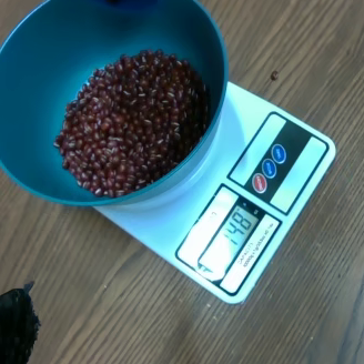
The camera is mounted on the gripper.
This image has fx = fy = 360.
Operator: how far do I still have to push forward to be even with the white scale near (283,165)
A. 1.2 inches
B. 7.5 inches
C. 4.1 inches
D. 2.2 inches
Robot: B. 7.5 inches
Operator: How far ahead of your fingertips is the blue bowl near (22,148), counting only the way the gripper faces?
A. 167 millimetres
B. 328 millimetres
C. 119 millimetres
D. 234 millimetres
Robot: A. 167 millimetres
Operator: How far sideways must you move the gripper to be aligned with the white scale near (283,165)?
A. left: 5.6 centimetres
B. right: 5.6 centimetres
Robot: B. right: 5.6 centimetres
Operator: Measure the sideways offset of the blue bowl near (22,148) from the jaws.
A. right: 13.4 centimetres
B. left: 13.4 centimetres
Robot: B. left: 13.4 centimetres
